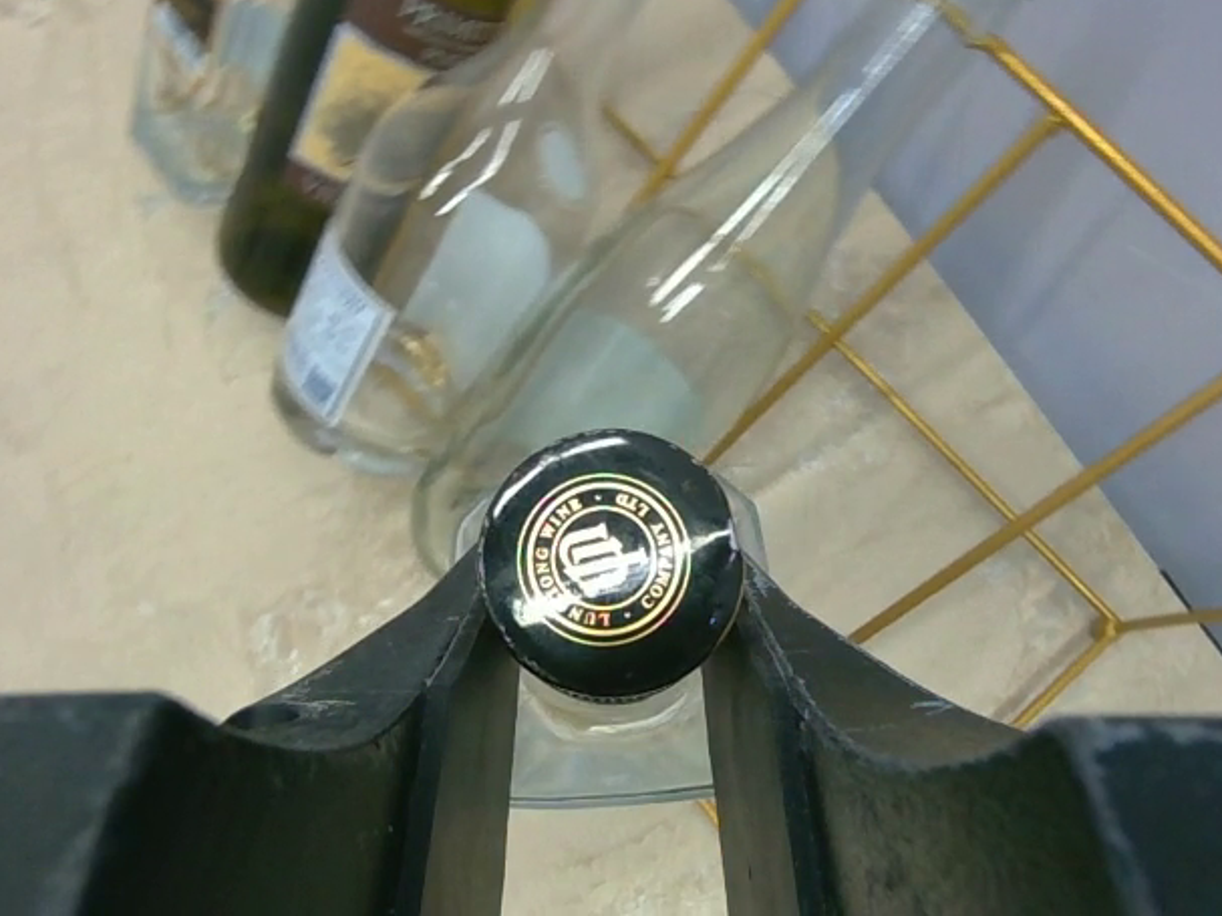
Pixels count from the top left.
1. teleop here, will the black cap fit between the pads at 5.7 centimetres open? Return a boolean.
true
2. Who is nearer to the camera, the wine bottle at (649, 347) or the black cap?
the black cap
